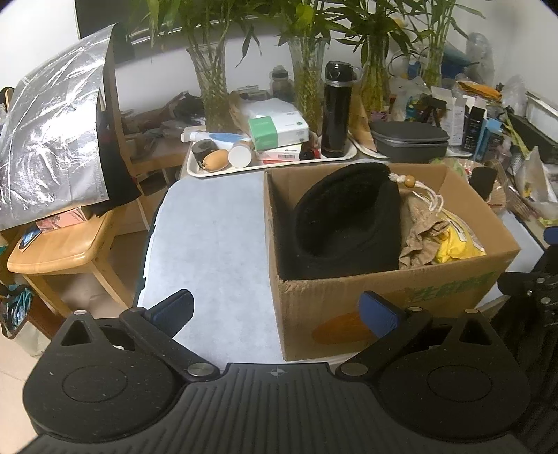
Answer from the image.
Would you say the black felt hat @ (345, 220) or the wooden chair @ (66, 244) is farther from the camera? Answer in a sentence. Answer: Of the black felt hat @ (345, 220) and the wooden chair @ (66, 244), the one sitting further away is the wooden chair.
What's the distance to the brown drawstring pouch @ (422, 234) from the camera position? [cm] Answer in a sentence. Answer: The brown drawstring pouch @ (422, 234) has a depth from the camera of 20.5 centimeters.
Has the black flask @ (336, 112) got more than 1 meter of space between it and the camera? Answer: nope
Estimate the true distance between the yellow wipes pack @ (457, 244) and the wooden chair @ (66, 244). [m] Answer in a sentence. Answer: A straight line from the yellow wipes pack @ (457, 244) to the wooden chair @ (66, 244) would be 0.753 meters long.
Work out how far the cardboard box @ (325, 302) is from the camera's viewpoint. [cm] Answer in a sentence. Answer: The z-distance from the camera to the cardboard box @ (325, 302) is 18.7 centimeters.
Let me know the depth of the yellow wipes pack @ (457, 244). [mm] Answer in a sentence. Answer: The estimated depth of the yellow wipes pack @ (457, 244) from the camera is 208 millimeters.
